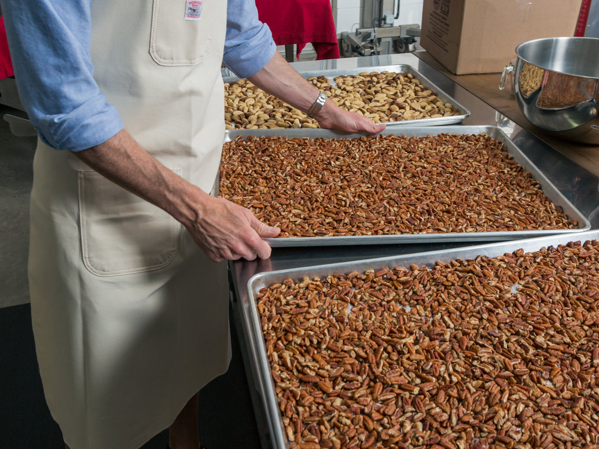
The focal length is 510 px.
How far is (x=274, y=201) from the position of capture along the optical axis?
122 cm

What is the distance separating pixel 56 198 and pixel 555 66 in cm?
158

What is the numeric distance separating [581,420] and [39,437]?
70.2 inches

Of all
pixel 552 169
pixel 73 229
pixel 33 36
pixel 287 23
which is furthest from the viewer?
pixel 287 23

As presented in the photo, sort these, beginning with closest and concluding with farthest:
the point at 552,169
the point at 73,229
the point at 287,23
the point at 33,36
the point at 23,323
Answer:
1. the point at 33,36
2. the point at 73,229
3. the point at 552,169
4. the point at 23,323
5. the point at 287,23

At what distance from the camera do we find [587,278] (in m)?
0.99

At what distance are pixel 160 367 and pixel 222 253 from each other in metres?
0.40

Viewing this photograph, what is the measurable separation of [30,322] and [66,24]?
1977mm

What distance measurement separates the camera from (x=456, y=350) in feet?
2.79

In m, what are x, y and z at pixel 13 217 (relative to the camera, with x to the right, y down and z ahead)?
(-1.78, -0.04, 3.20)

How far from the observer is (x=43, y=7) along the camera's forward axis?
0.73m

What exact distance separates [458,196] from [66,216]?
889mm

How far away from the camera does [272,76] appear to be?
1455 millimetres

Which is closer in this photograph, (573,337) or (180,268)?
(573,337)

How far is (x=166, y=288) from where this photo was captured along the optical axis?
3.86ft

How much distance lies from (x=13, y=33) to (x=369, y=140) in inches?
38.7

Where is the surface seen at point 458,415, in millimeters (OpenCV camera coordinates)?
(237, 287, 752)

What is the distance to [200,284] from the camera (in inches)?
48.4

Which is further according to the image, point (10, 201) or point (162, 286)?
point (10, 201)

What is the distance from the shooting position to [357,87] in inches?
77.2

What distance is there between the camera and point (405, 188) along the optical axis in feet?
4.21

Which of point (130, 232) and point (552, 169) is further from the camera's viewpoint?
point (552, 169)

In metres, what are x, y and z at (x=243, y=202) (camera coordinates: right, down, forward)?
(-0.13, -0.05, 1.21)
